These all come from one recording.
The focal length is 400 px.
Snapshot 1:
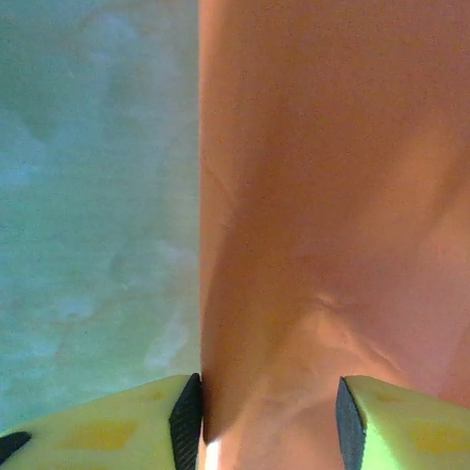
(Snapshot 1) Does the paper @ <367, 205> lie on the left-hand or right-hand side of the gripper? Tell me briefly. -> Hmm, right.
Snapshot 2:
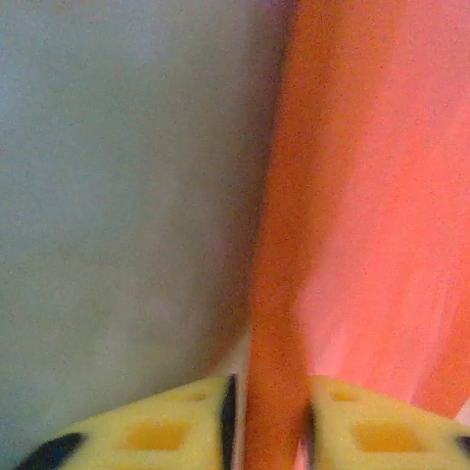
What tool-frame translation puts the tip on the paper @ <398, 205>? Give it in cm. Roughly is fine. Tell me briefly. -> Approximately 5 centimeters right, 2 centimeters up and 6 centimeters forward.
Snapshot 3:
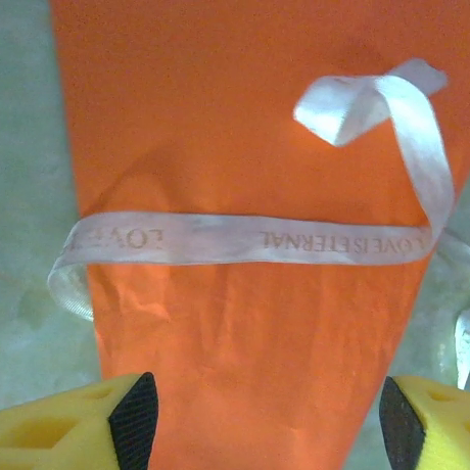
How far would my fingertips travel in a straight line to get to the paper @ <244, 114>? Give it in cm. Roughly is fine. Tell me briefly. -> Around 16 centimeters, I'd say.
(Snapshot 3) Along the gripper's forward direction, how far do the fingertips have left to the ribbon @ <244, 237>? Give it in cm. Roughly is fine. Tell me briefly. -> I'd say 13 centimeters.
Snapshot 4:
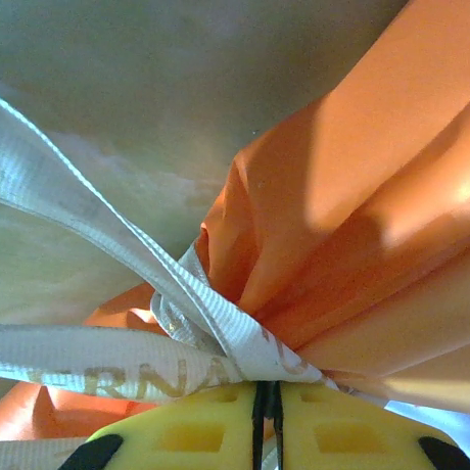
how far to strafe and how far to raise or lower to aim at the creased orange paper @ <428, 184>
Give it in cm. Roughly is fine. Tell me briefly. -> I'd say 3 centimeters right and 5 centimeters up.
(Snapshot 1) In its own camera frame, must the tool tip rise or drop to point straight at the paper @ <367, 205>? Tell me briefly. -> Shift up.
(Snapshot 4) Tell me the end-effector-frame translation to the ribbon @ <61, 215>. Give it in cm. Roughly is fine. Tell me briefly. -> That's 4 centimeters left, 4 centimeters up and 1 centimeter back.
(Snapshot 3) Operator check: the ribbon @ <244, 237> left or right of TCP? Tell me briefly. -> That's left.
